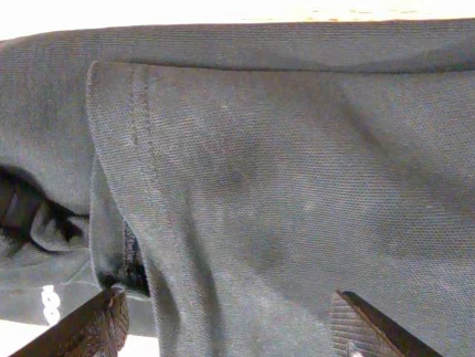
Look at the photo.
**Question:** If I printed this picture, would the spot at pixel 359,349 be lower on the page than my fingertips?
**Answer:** Yes.

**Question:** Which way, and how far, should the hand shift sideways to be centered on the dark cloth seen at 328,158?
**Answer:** Should be 3.6cm to the right.

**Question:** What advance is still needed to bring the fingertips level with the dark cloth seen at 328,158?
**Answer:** Roughly 4.9cm ahead of the tips.

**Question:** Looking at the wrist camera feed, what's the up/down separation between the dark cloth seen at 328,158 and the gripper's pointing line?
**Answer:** 2.2cm up.

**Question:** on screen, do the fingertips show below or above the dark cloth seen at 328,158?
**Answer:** In the 2D image, the fingertips are below the dark cloth seen at 328,158.

